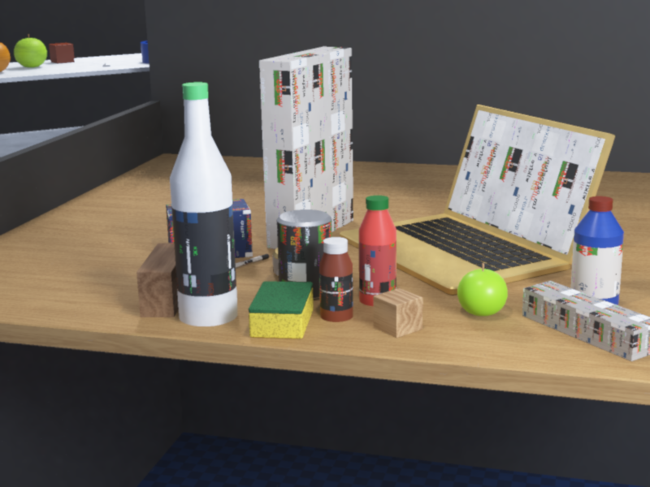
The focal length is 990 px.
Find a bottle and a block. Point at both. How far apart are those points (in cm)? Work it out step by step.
Bottle: pixel (598, 252), depth ≈ 125.8 cm
Block: pixel (158, 283), depth ≈ 127.1 cm
Gap across the image ≈ 56.4 cm
Depth gap = 127.1 - 125.8 = 1.3 cm
Total distance = √(gap across the image² + depth gap²) = √(56.4² + 1.3²) = 56.4 cm
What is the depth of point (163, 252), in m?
1.347
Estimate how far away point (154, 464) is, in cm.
232.2
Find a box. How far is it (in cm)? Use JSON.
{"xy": [588, 319], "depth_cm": 116.6}
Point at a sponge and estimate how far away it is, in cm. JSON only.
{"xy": [281, 310], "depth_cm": 119.6}
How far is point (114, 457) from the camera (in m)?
2.115
